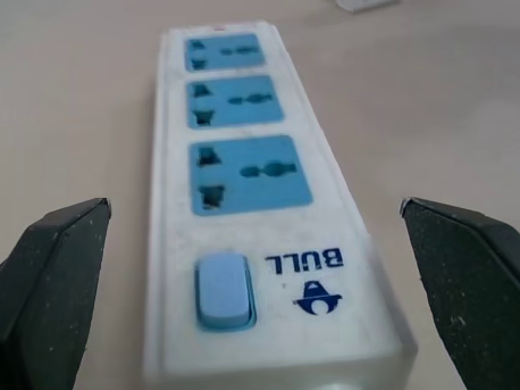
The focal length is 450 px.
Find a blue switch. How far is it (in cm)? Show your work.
Pixel: (226, 304)
Edge pixels: (197, 295), (251, 289)
Span in the image = √((251 - 197)² + (295 - 289)²) = 54 px
Physical span ≈ 1.2 cm
Depth = focal length · physical span / span in the image = 450 · 1.2 / 54 = 10.0 cm
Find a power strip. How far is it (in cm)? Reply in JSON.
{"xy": [278, 330], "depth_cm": 9.6}
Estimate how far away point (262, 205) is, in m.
0.124
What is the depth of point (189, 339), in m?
0.096
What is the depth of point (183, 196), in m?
0.130
